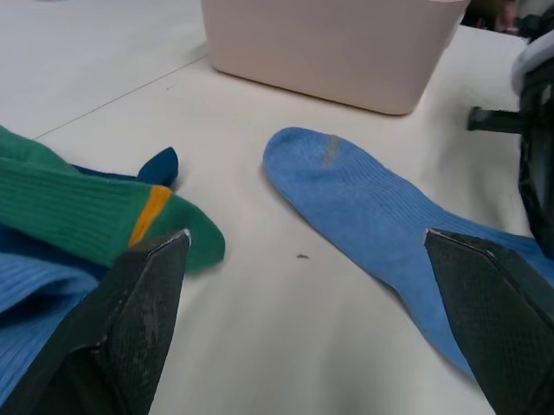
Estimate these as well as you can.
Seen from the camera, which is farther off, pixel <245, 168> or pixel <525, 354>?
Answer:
pixel <245, 168>
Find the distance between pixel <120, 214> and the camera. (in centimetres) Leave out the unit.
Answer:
16.1
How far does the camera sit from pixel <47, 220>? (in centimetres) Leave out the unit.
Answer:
16.3
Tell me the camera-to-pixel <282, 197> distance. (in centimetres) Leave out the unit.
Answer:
22.7
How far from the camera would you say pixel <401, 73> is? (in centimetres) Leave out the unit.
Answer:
28.9
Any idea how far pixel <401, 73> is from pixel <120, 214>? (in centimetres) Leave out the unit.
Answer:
24.8
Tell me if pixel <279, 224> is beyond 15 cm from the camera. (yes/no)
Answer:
yes
